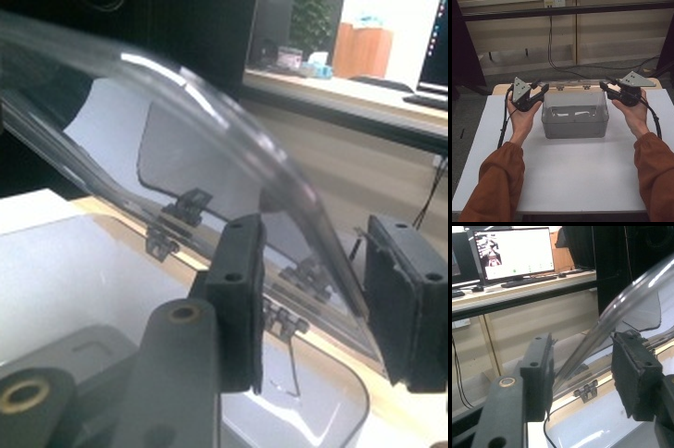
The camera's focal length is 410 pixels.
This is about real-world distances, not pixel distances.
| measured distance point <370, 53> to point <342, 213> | 256cm. |
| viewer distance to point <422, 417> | 30cm. |
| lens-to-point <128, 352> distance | 32cm. |
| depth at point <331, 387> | 19cm. |
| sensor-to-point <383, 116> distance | 101cm. |
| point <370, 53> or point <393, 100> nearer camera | Point <393, 100>. |
